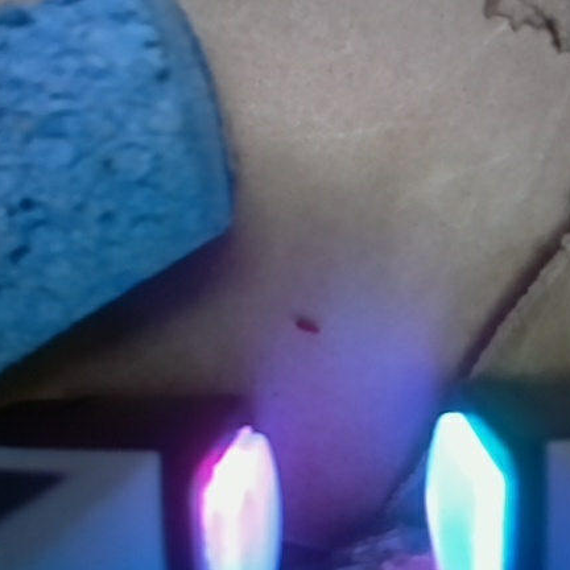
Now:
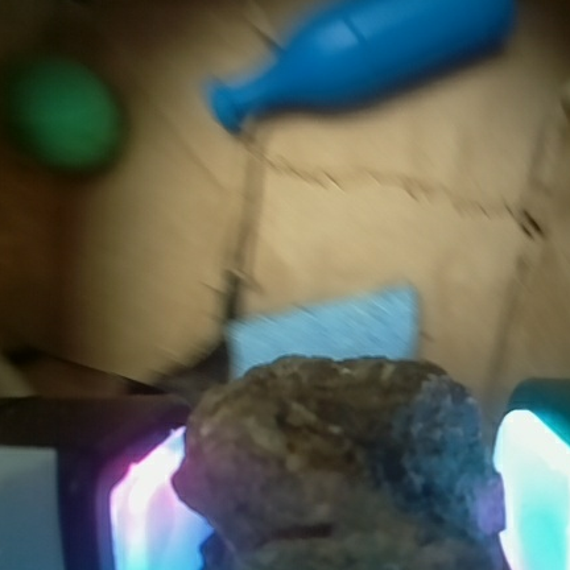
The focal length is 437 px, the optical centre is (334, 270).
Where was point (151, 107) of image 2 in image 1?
out of view
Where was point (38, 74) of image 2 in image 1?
out of view
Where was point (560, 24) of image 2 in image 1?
out of view
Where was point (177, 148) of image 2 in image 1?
out of view
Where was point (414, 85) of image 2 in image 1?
out of view
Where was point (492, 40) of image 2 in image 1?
out of view
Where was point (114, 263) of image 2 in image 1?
out of view
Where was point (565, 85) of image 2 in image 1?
out of view
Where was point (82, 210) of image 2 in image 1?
out of view
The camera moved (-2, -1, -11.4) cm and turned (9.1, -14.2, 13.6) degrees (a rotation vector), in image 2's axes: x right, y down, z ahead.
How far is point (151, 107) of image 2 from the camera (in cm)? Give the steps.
In image 1: out of view, so can't triangulate
Depth by eye: about 17.8 cm
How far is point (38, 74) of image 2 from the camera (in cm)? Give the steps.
In image 1: out of view, so can't triangulate
Depth by eye: about 15.3 cm
